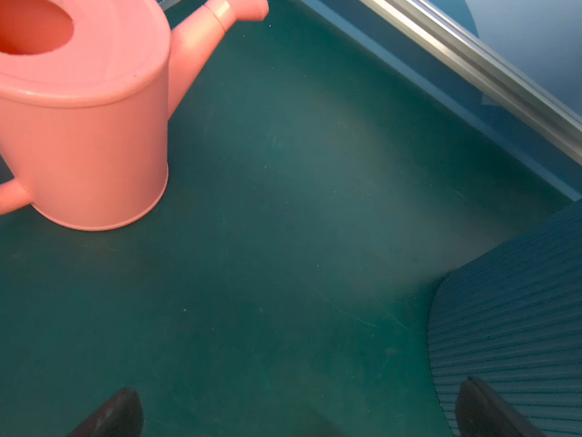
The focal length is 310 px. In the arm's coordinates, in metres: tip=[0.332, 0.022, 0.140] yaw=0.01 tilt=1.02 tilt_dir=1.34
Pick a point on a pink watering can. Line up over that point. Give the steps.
Pink watering can: at (47, 37)
Going straight down, the gripper lands at: (217, 405)
Gap right in the picture: about -0.116 m
Gap up in the picture: about 0.147 m
Picture right, in the arm's axes = (cos(yaw), sin(yaw)) = (cos(0.01), sin(0.01)) = (1.000, 0.010)
Picture up, in the arm's axes = (-sin(yaw), cos(yaw)) = (-0.010, 1.000)
Move = gap right * picture right + gap up * picture up = -0.116 * (1.000, 0.010) + 0.147 * (-0.010, 1.000) = (-0.117, 0.146) m
New position = tip + move = (0.332, 0.022) + (-0.117, 0.146) = (0.215, 0.168) m
Distance to move = sqrt((-0.117)^2 + 0.146^2) = 0.187 m
Lined up to begin with (within 0.02 m)? 0.187 >= 0.02, so no
